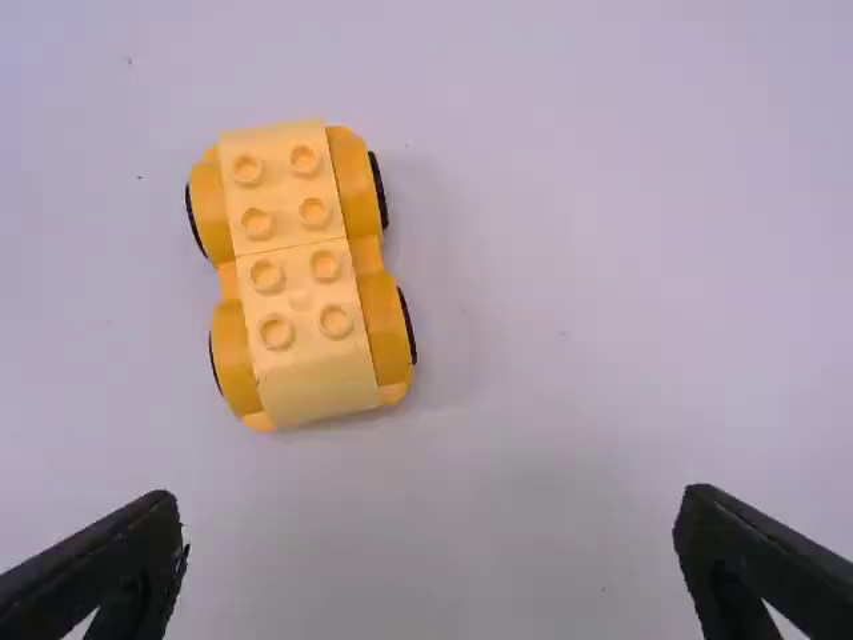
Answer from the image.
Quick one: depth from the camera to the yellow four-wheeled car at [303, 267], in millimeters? approx. 146 millimeters
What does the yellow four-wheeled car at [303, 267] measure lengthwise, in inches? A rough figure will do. approx. 3 inches
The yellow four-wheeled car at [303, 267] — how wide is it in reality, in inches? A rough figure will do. approx. 2 inches
